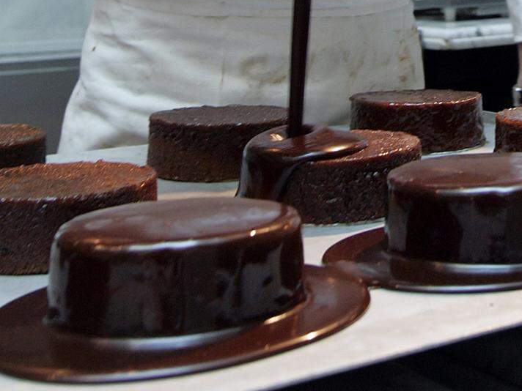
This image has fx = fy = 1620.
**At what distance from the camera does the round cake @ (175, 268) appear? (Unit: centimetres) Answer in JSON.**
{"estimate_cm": 115}

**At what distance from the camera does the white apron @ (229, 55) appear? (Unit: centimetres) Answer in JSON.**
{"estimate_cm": 167}

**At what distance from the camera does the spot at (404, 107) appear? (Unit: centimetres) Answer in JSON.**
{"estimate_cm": 157}

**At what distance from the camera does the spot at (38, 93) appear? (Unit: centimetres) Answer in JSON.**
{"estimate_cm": 226}

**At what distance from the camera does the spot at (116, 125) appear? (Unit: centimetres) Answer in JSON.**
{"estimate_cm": 172}

